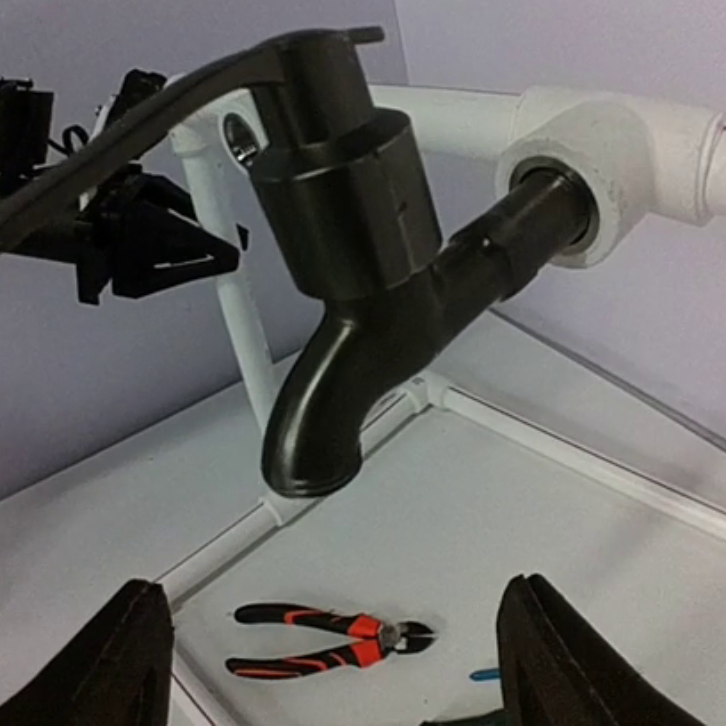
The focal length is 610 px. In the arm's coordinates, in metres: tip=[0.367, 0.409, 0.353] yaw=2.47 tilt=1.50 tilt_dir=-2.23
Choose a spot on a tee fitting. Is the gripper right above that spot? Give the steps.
Tee fitting: pixel (593, 166)
Spot straight below the gripper: below the image
Offset right in the image: about 0.074 m
Offset up in the image: about 0.086 m
Image right, in the arm's axes = (cos(yaw), sin(yaw)) = (cos(2.47), sin(2.47)) = (-0.783, 0.622)
Image up, in the arm's axes = (-sin(yaw), cos(yaw)) = (-0.622, -0.783)
Move = offset right * image right + offset up * image up = 0.074 * (-0.783, 0.622) + 0.086 * (-0.622, -0.783) = (-0.111, -0.021) m
Target = tip + move = (0.367, 0.409) + (-0.111, -0.021) = (0.256, 0.388) m
Length of the move = sqrt((-0.111)^2 + (-0.021)^2) = 0.113 m
Lined up (within 0.02 m)? 0.113 >= 0.02, so no
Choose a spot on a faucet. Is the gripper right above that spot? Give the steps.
Faucet: pixel (344, 210)
Spot straight below the gripper: below the image
Offset right in the image: about 0.012 m
Offset up in the image: about 0.046 m
Image right, in the arm's axes = (cos(yaw), sin(yaw)) = (cos(2.47), sin(2.47)) = (-0.783, 0.622)
Image up, in the arm's axes = (-sin(yaw), cos(yaw)) = (-0.622, -0.783)
Move = offset right * image right + offset up * image up = 0.012 * (-0.783, 0.622) + 0.046 * (-0.622, -0.783) = (-0.038, -0.029) m
Target = tip + move = (0.367, 0.409) + (-0.038, -0.029) = (0.329, 0.380) m
Length of the move = sqrt((-0.038)^2 + (-0.029)^2) = 0.048 m
Lined up (within 0.02 m)? 0.048 >= 0.02, so no
